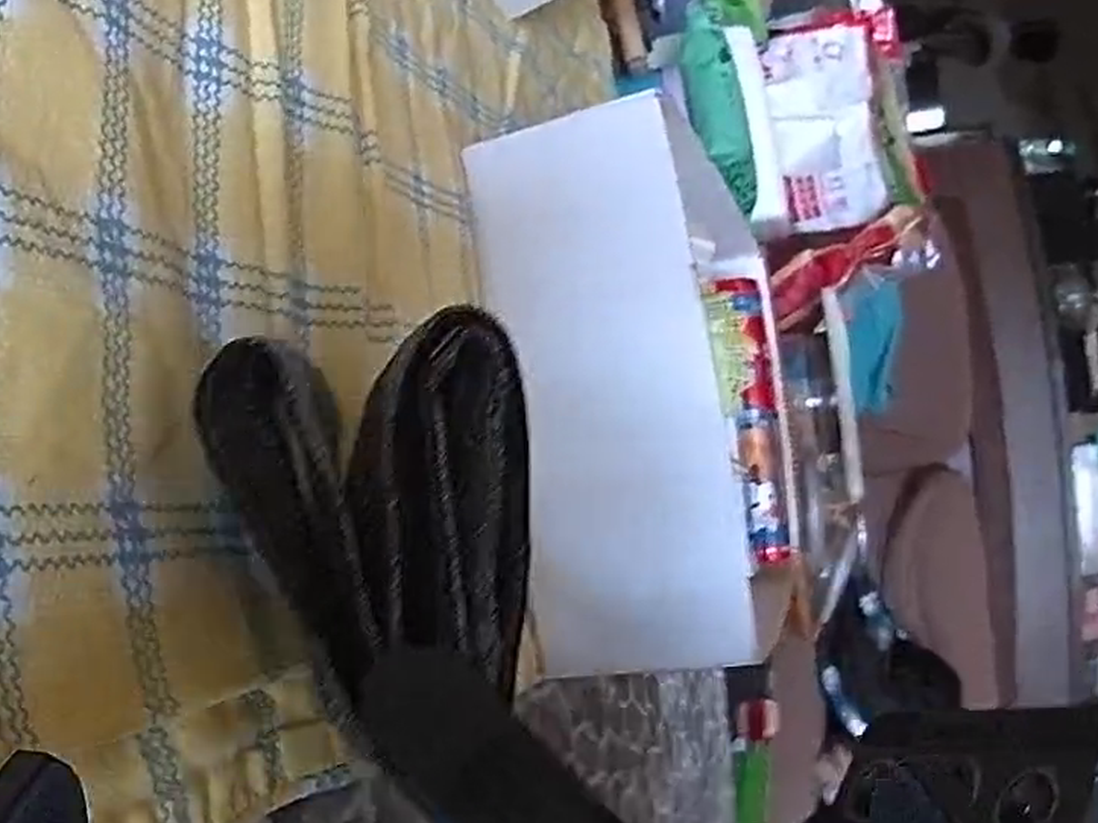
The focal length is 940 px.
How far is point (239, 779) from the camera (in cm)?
16.3
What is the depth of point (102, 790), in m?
0.131
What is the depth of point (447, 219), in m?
0.289
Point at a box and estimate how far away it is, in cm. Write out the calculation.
Position in the image: (597, 205)
Opposite edges: (595, 107), (685, 667)
Span in pixels = sqrt((685 - 595)**2 + (667 - 107)**2) = 567 px
True span ~ 18.5 cm
Depth = focal length * true span / span in pixels = 940 * 18.5 / 567 = 30.7 cm
